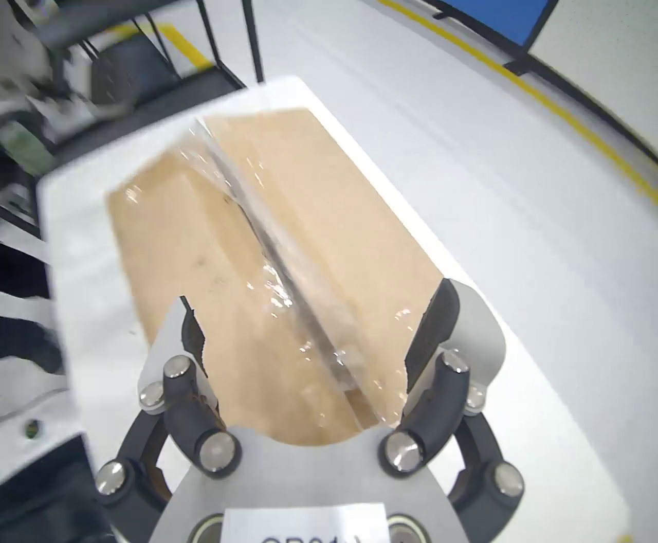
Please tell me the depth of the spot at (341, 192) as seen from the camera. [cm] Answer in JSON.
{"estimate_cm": 23.4}
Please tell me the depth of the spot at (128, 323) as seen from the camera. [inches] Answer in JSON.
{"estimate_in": 14.0}
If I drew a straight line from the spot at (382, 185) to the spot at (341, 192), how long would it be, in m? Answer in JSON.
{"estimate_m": 0.243}
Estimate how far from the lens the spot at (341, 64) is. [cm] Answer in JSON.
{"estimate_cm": 152.7}
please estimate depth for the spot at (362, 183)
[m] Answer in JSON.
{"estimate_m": 0.243}
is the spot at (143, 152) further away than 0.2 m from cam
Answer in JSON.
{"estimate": true}
